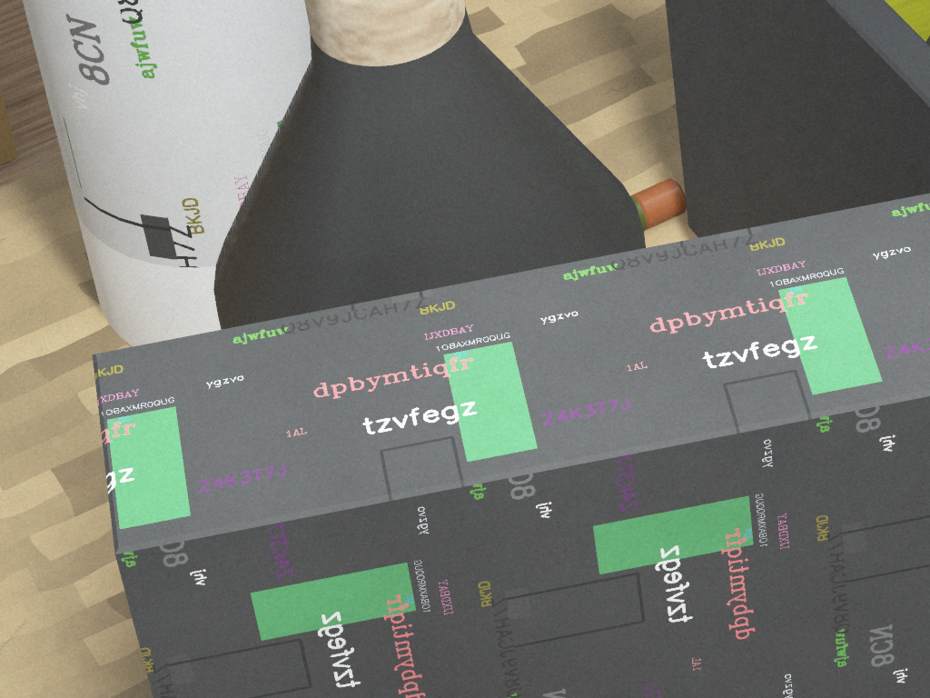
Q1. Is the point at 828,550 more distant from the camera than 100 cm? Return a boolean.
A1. false

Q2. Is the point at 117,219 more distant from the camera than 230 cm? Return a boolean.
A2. false

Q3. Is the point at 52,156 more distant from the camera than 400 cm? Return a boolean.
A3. false

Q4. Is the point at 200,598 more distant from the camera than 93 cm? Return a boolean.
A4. false

